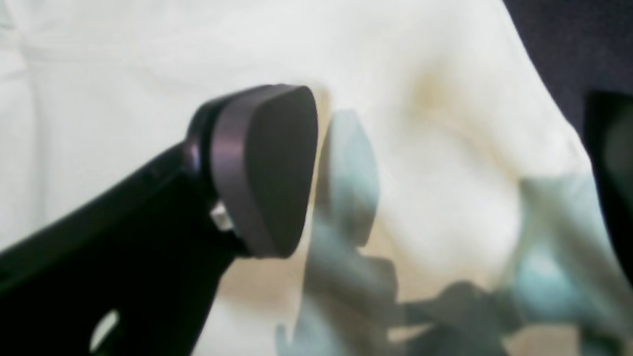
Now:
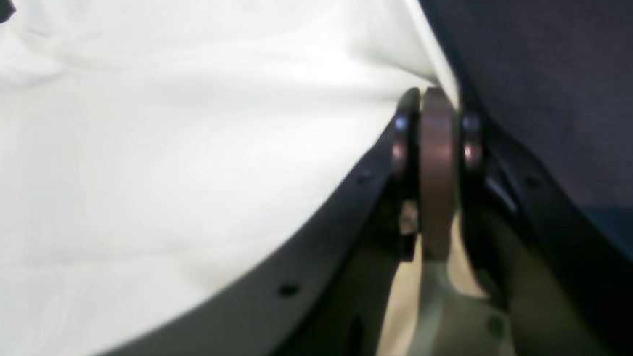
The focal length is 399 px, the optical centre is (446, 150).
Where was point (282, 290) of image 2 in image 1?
on the gripper
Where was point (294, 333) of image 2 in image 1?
on the gripper
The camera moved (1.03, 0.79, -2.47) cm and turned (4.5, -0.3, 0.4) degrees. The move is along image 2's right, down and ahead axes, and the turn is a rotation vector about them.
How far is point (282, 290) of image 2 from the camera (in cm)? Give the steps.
Match in image 1: it moves with the camera, so can't triangulate
Depth ≈ 5.8 cm
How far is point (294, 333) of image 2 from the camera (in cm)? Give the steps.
Match in image 1: it moves with the camera, so can't triangulate
Depth ≈ 5.0 cm
